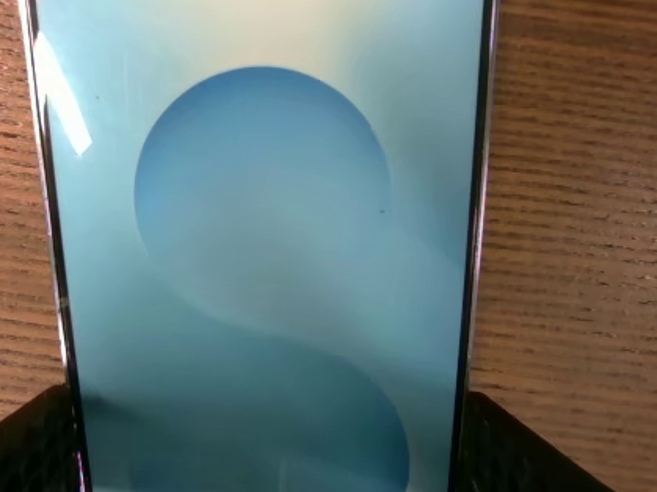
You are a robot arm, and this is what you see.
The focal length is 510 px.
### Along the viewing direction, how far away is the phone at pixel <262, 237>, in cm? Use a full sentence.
From where the picture was taken, the phone at pixel <262, 237> is about 8.1 centimeters away.

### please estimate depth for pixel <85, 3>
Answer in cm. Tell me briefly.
Judging by eye, pixel <85, 3> is 7.0 centimeters from the camera.

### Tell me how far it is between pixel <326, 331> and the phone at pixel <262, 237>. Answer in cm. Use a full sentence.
distance from pixel <326, 331> to the phone at pixel <262, 237> is roughly 1.9 centimeters

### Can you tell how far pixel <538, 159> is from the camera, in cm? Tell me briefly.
Pixel <538, 159> sits 9.3 centimeters from the camera.

